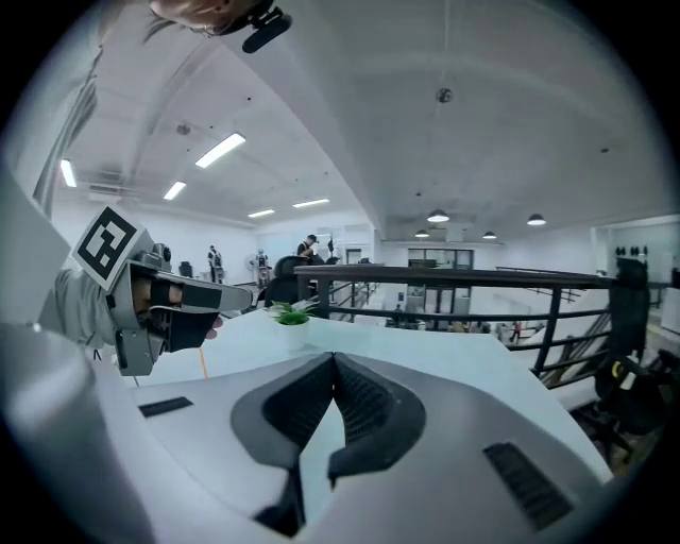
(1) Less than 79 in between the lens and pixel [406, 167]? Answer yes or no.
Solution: no
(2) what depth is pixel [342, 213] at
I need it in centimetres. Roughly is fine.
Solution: approx. 510 cm
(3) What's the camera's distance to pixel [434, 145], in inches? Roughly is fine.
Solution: approx. 88 in
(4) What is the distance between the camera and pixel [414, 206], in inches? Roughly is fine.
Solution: approx. 187 in
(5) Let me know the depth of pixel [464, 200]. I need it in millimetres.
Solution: approx. 3831 mm
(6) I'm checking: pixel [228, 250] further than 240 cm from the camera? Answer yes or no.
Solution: yes
